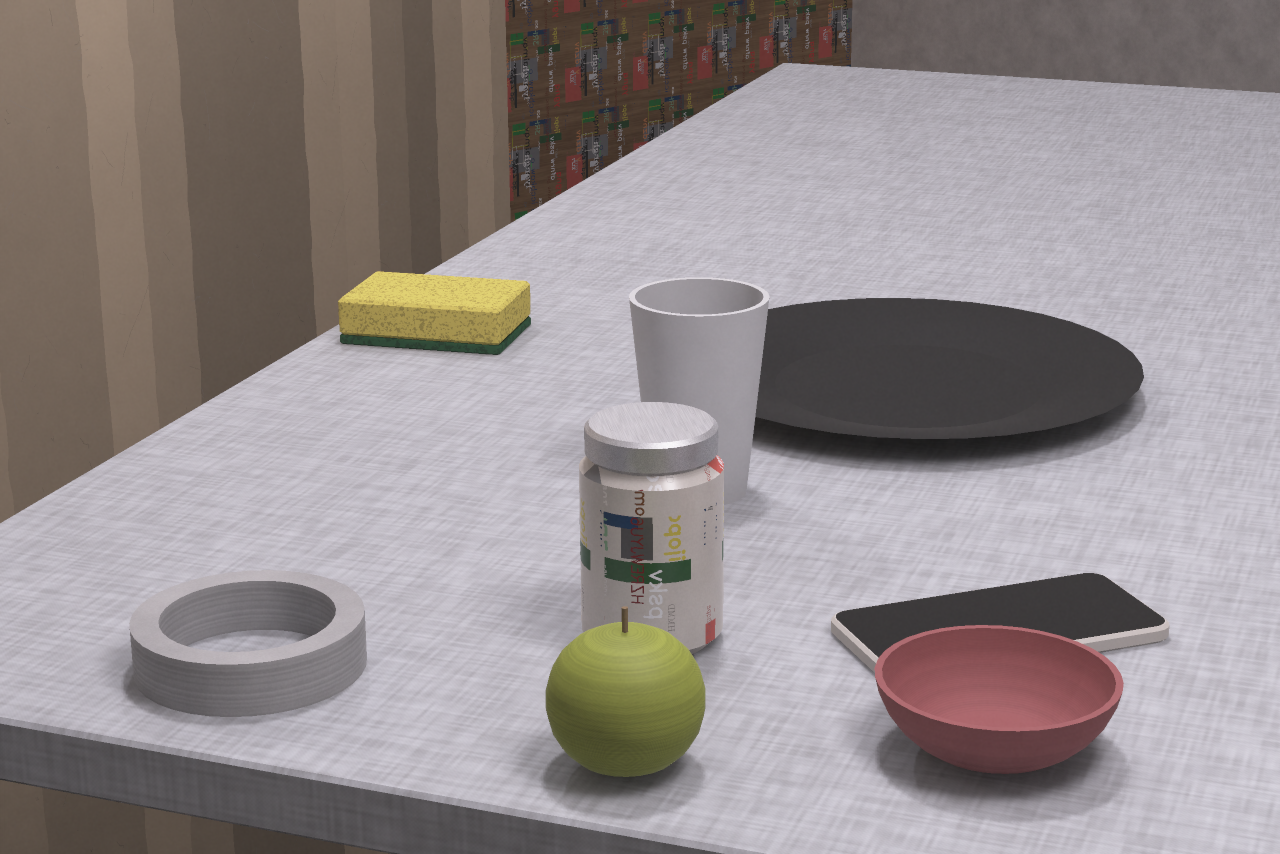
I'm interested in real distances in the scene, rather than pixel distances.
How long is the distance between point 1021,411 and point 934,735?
0.46 m

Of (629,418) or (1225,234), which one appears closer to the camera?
(629,418)

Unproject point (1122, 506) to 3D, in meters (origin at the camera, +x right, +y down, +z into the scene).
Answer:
(0.246, 0.041, 1.198)

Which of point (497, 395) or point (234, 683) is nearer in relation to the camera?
point (234, 683)

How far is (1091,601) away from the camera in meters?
1.06

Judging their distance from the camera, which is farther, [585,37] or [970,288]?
[585,37]

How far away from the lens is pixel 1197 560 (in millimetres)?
1129

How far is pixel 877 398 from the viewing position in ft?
4.43

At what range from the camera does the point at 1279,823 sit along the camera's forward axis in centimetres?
88.5

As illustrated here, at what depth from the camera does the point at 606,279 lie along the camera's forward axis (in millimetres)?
1608

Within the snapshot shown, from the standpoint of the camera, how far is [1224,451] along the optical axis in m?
1.27

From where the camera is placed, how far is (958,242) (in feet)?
5.56

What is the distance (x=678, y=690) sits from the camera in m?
0.90

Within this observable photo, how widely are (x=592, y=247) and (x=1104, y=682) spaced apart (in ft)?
2.66

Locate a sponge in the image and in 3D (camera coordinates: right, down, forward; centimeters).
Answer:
(435, 312), at (-12.6, -7.1, 144.7)

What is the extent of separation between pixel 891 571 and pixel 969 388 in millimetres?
274

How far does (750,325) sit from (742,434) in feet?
0.20

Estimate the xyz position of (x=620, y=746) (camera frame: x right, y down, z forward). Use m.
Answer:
(-0.007, 0.122, 0.896)
